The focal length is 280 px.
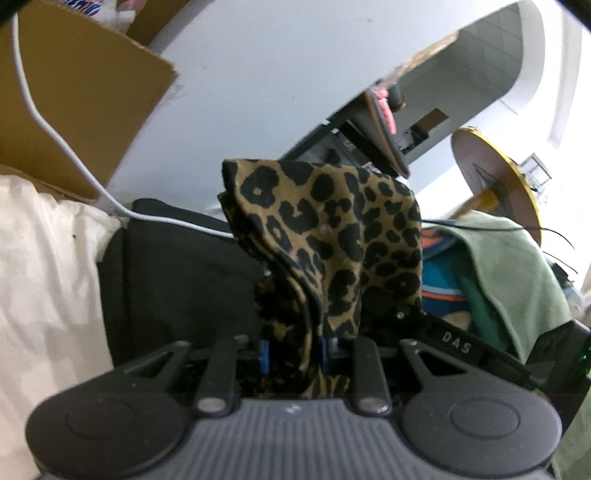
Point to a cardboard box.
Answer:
[74, 100]

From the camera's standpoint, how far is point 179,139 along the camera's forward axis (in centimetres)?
29.9

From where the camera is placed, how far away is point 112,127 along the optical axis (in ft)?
0.730

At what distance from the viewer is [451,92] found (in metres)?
2.655

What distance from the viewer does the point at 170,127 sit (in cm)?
27.8

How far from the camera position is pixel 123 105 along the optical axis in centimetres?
20.8

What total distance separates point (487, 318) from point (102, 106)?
0.514 meters

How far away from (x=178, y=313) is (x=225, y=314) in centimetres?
6.6

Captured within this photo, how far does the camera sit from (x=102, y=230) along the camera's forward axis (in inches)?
10.64

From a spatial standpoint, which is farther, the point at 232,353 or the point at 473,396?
the point at 232,353

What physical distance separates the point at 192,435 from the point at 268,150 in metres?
0.387

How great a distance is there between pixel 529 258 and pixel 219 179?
46.7 cm

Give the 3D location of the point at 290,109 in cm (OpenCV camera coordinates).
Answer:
(-0.5, -20.1, 33.2)

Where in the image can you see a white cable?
[67,148]

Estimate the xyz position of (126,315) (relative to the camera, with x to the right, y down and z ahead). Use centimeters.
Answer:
(-16.3, 5.4, 23.0)

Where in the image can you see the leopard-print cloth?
[332, 236]

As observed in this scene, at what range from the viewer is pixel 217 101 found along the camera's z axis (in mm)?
279

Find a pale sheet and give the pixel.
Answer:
[41,266]

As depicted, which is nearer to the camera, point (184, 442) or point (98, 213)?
point (184, 442)

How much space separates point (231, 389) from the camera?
0.067m

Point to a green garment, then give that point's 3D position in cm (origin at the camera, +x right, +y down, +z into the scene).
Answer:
(517, 266), at (30.8, 0.9, 29.0)
